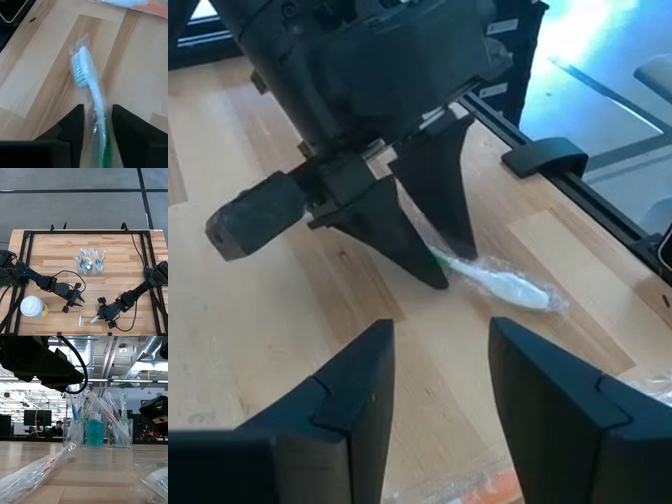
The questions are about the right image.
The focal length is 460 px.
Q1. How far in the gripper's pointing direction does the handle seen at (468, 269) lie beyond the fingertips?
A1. 5.7 inches

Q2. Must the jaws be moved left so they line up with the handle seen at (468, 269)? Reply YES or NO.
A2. NO

